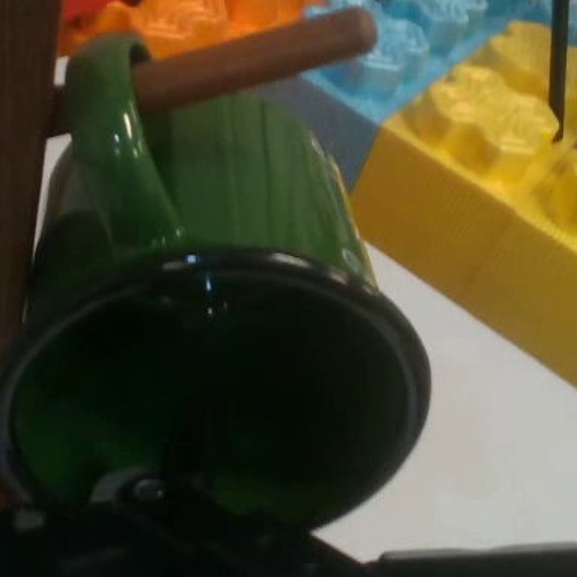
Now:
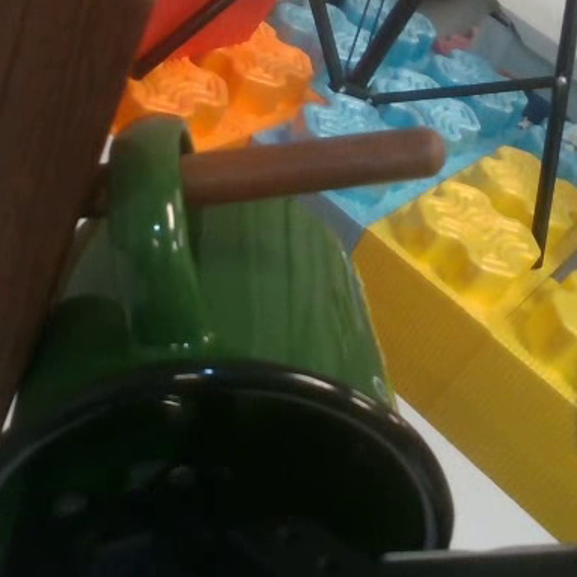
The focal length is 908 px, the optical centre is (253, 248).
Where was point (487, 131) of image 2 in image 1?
[495, 9]
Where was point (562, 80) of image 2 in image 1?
out of view
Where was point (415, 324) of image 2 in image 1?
[440, 213]
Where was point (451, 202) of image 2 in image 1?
[463, 86]
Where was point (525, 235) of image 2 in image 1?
[541, 109]
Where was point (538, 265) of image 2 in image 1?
[558, 138]
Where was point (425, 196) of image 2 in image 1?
[437, 84]
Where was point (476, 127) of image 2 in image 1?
[483, 5]
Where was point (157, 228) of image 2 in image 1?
[117, 138]
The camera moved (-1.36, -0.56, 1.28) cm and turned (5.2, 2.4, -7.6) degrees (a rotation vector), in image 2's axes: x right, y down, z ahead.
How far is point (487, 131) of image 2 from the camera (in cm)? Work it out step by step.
Same point in image 1: (495, 9)
Lens distortion: small
Without the rotation = (495, 9) rotated by (-5.2, -2.4, 7.6) degrees = (474, 128)
Shift in x = 474 − 487 = -13 px
Pixels from centre = 474 − 253 = 221 px
Depth = (focal length × move right − pixels from centre × move ahead) ÷ shift = (908 × (-1.36) − 221 × 1.28) ÷ (-13) = (-1234.88 − 282.88) ÷ (-13) = -1517.76 ÷ (-13) = 116.8 cm
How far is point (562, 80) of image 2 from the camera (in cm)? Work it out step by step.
Same point in image 1: out of view, so can't triangulate
Estimated depth ≈ 91.3 cm
